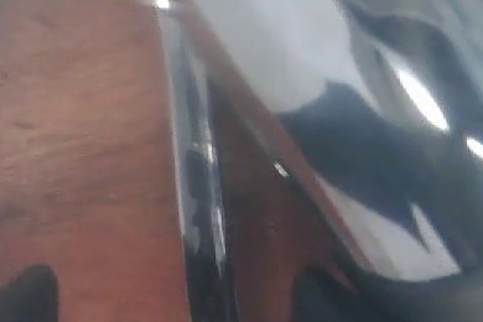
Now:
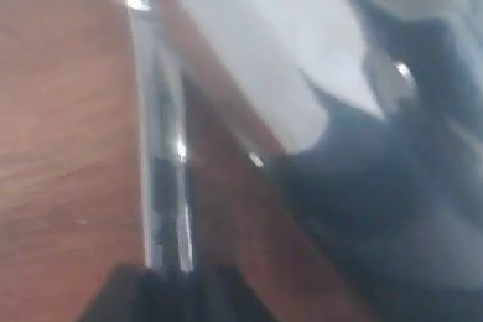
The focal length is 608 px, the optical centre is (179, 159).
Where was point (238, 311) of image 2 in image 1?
on the gripper
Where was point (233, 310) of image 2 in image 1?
on the gripper
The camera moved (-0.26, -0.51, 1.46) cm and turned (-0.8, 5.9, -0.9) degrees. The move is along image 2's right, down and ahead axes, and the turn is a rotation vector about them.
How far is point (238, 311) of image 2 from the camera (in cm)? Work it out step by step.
Match in image 1: it moves with the camera, so can't triangulate
Estimated depth ≈ 9.5 cm
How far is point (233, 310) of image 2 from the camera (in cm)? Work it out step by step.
Match in image 1: it moves with the camera, so can't triangulate
Estimated depth ≈ 9.6 cm
